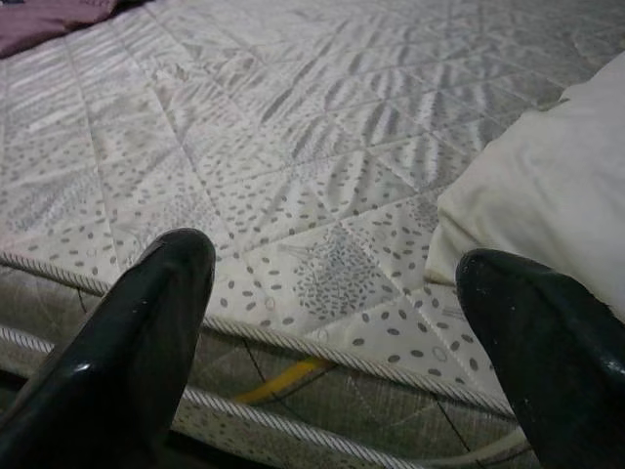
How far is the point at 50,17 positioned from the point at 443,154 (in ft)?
2.783

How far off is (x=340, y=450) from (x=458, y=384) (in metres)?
0.112

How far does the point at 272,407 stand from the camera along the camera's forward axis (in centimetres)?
30.2

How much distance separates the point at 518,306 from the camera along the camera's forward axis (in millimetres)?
76

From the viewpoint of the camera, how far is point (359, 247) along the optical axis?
0.355 metres

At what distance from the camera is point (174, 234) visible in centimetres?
9.5

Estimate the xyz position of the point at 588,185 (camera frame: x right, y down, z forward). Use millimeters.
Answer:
(167, -30, 242)

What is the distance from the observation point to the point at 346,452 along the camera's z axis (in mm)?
311

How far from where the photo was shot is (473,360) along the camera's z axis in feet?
0.911

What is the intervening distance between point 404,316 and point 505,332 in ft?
0.749

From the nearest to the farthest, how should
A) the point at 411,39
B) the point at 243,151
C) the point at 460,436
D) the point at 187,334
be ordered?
1. the point at 187,334
2. the point at 460,436
3. the point at 243,151
4. the point at 411,39

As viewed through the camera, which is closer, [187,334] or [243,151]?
[187,334]

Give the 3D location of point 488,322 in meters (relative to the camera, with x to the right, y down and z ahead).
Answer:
(0.038, 0.020, 0.087)

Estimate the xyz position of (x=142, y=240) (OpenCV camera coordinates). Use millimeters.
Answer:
(-157, 6, 361)

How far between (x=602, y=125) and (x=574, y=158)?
0.036 metres

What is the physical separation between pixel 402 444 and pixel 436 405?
43mm

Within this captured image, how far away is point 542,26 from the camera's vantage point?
0.840 metres

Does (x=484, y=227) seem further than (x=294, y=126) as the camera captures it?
No

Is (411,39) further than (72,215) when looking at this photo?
Yes

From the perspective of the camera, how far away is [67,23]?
31.52 inches

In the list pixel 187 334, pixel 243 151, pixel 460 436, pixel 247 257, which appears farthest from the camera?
pixel 243 151

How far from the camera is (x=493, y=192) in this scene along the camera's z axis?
284mm

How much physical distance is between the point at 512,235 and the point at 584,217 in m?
0.044
